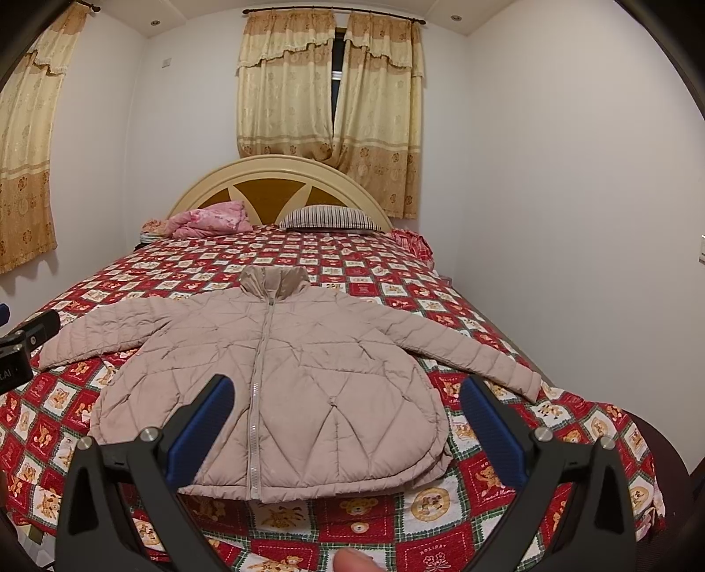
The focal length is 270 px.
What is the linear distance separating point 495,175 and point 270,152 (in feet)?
5.439

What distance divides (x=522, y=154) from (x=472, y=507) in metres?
1.766

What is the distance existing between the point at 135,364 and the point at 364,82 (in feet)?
7.307

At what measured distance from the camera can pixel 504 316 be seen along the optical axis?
62.72 inches

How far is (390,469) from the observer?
23.6 centimetres

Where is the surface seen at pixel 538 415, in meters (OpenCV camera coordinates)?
(0.311, 0.187, 0.327)

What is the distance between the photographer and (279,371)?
1.197 ft

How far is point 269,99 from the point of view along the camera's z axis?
160.4 centimetres

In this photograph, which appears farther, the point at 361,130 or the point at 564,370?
the point at 361,130

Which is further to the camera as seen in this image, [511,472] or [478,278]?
[478,278]

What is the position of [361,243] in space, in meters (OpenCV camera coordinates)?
(0.087, -0.306, 1.463)

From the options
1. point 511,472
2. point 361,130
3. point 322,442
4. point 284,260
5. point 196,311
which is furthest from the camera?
point 361,130

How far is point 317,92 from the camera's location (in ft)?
5.210

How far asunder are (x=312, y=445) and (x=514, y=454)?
23.9 cm

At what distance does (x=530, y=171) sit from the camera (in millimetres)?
1185

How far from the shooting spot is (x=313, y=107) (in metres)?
1.639

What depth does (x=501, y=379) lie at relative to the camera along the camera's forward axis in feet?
1.289

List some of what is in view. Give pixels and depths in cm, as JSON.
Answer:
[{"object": "pale zipper", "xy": [255, 411], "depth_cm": 29.2}]
